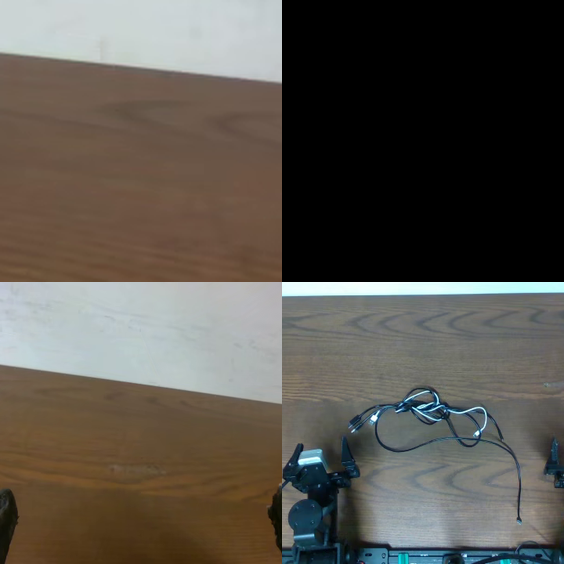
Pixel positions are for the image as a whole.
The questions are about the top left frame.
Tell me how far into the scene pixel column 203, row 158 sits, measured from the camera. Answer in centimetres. I'd say 47.6 centimetres.
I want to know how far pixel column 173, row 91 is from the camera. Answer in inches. Approximately 22.6 inches.
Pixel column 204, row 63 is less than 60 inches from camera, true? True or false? True
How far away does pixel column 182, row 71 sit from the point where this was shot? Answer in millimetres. Approximately 615 millimetres.
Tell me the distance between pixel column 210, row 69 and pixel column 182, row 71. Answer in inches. Roughly 1.1 inches.
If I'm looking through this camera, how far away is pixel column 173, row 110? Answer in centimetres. Depth: 53.9 centimetres.
